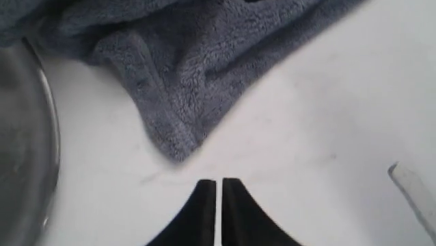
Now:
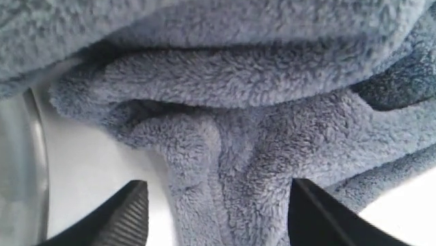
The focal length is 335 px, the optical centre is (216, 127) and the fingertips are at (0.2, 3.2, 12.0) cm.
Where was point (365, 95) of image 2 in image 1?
out of view
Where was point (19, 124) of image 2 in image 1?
[28, 71]
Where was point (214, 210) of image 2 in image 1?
[160, 94]
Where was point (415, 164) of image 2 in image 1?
[295, 37]
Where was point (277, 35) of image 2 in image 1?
out of view
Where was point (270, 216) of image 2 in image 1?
[189, 85]
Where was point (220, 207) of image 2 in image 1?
[164, 92]
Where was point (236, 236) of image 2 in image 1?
[173, 104]
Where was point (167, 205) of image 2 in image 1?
[131, 99]
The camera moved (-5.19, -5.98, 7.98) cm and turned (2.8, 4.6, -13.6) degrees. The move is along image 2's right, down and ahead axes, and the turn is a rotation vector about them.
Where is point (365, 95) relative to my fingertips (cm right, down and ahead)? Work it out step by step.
Match in image 1: out of view, so can't triangulate
Depth ≈ 16.6 cm
Right of the camera = (x - centre x) · depth / focal length = (365 - 216) · 16.6 / 335 = 7.4 cm
Down from the camera = (y - centre y) · depth / focal length = (95 - 127) · 16.6 / 335 = -1.6 cm
Offset = (right, down, depth) - fingertips = (7.4, -1.6, 16.6) - (0.2, 3.2, 12.0) = (7.2, -4.8, 4.6) cm
Would closing now pinch that exact spot? no
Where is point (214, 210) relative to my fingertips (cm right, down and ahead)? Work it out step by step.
Match in image 1: (160, 94)
Lens distortion: small
With the camera's turn undone = (160, 94) rotated by (-2.8, -4.6, 13.6) degrees = (140, 94)
Shift in y = 94 - 210 = -116 px
Pixels from centre = 94 - 127 = -33 px
Depth = (focal length · move down - pixels from centre · move ahead) / shift = (335 · (-5.98) - (-33) · 7.98) / (-116) = (-2003.3 - (-263.34)) / (-116) = -1739.96 / (-116) = 15.0 cm
Right of the camera = (x - centre x) · depth / focal length = (214 - 216) · 15.0 / 335 = -0.1 cm
Down from the camera = (y - centre y) · depth / focal length = (210 - 127) · 15.0 / 335 = 3.7 cm
Offset = (right, down, depth) - fingertips = (-0.1, 3.7, 15.0) - (0.2, 3.2, 12.0) = (-0.3, 0.5, 3.0) cm
Would closing now pinch that exact spot? no
